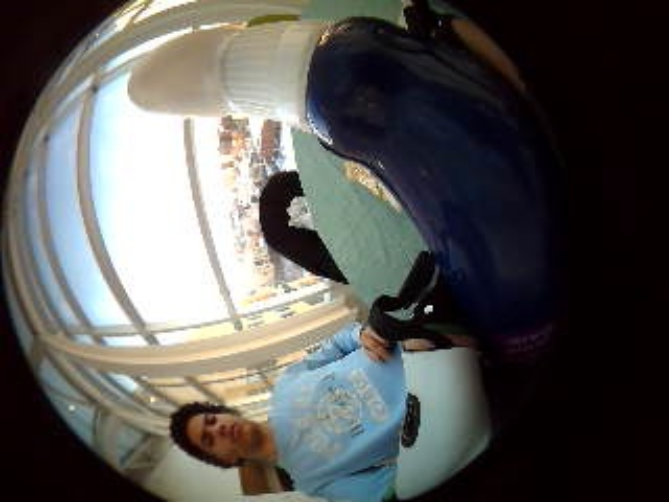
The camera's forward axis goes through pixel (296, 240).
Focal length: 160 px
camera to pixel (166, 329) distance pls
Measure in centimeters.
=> 139.9 centimetres
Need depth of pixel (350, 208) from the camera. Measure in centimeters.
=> 31.8 centimetres
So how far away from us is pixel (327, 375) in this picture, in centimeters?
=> 36.4 centimetres
